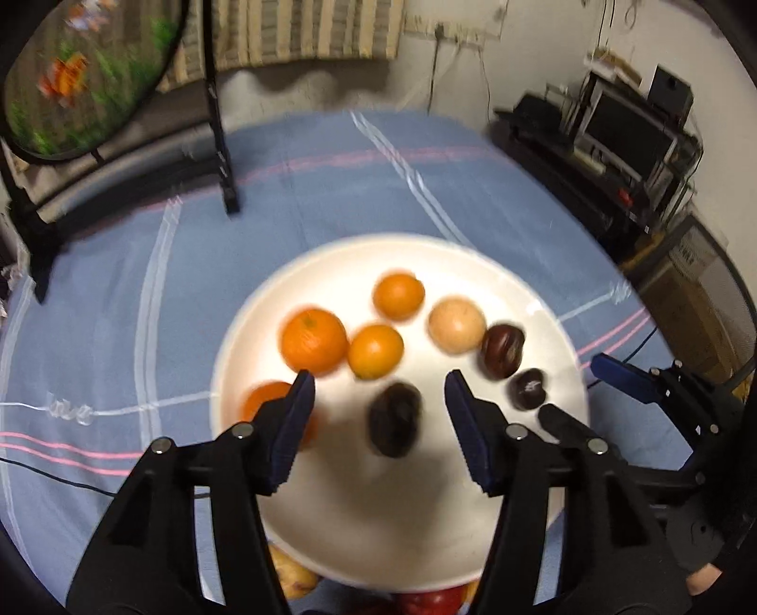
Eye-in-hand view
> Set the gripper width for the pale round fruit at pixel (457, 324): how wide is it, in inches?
Approx. 1.7in
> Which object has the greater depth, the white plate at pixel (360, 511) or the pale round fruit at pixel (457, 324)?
The pale round fruit
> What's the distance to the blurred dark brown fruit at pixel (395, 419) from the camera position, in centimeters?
Approx. 14.2cm
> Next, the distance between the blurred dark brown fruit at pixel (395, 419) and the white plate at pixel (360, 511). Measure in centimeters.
Approx. 6.8cm
